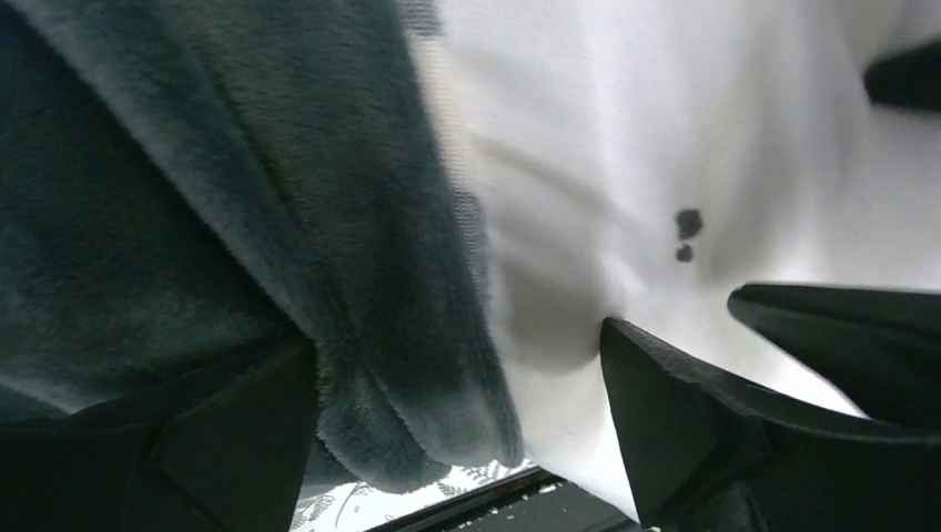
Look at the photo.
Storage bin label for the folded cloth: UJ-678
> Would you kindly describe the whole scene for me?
A folded, dark green plush cloth fills the left side, and a white cloth with two small dark spots lies on the right. Black gripper fingers reach in from the bottom and right edges. At the bottom, a bit of white surface with a dark leafy pattern is visible.
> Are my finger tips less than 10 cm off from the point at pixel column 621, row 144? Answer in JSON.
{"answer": true}
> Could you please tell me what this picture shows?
It shows a close-up of a dark green, plush fabric lying beside a smooth white fabric, with black gripper fingers at the edges.
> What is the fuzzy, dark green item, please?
A plush cloth, perhaps a towel
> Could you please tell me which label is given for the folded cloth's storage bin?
The storage bin label is UJ-678.
